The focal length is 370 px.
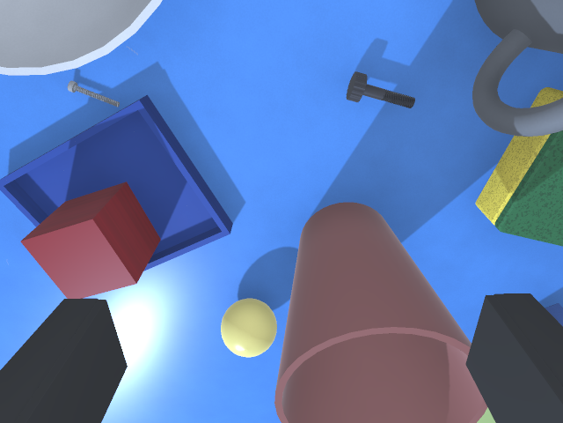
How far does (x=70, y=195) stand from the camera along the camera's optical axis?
0.231m

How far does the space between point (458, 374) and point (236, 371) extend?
0.671 feet

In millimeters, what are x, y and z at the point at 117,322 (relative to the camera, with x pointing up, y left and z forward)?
(-87, 130, 290)

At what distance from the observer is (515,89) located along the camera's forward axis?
0.646ft

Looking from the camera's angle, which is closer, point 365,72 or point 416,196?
point 365,72

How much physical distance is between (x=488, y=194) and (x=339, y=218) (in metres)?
0.091

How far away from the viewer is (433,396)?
17.4cm

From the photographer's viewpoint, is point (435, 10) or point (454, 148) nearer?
point (435, 10)

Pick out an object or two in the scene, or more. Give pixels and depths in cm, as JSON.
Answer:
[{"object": "cube", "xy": [94, 242], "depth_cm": 19.4}, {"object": "tray", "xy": [131, 165], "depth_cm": 22.0}, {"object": "bolt", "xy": [375, 92], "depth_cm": 18.9}, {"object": "cup", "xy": [361, 300], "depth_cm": 14.2}, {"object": "ball", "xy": [248, 327], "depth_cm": 24.3}]

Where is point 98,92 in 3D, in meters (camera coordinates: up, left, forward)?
(0.066, 0.100, 0.202)

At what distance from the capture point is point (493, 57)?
0.537 feet

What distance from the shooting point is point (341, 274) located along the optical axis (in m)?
0.162

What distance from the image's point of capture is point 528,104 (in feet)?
0.658

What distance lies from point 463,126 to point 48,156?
235 mm

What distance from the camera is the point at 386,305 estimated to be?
13.8 cm

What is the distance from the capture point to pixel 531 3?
0.446 feet

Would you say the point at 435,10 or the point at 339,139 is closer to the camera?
the point at 435,10

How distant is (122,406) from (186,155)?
26.8cm
